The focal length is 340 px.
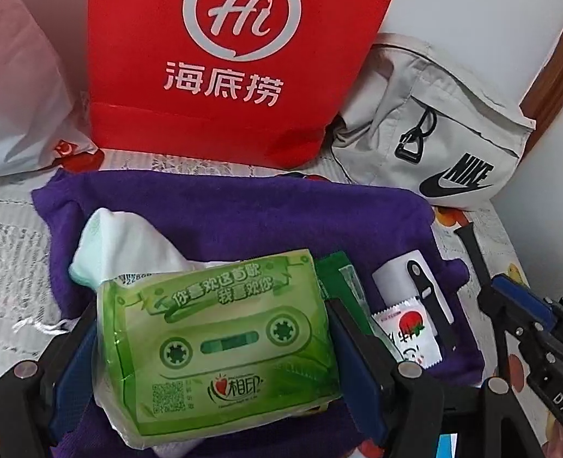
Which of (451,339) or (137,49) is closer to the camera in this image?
(137,49)

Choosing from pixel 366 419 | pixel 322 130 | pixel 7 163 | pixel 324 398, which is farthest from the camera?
pixel 322 130

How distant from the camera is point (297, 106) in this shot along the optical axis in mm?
281

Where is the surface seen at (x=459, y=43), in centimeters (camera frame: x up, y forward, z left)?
(26.3, 39.3, -28.0)

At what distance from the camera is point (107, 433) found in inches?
5.63

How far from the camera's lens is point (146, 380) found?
0.084 metres

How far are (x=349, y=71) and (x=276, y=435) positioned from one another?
279 millimetres

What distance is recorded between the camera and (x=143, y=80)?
23.2 centimetres

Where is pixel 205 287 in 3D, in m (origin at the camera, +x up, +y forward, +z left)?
(-0.018, 0.099, 0.023)

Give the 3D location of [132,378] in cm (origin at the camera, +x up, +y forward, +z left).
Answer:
(-4.4, 8.3, 4.1)

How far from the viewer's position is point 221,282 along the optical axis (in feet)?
0.330

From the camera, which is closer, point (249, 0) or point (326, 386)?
point (326, 386)

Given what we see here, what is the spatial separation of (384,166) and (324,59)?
0.488 feet

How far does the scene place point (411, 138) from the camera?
336 mm

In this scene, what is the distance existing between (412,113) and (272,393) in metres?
0.324

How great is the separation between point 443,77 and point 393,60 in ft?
0.199

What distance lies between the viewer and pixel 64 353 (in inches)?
2.85

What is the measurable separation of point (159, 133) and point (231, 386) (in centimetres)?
25.0

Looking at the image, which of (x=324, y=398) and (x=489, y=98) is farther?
(x=489, y=98)

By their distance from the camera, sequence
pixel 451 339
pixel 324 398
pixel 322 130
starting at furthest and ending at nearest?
pixel 322 130 → pixel 451 339 → pixel 324 398

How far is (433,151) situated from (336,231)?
15.1 centimetres

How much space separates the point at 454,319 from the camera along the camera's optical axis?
28.2 cm

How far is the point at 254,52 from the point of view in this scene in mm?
230
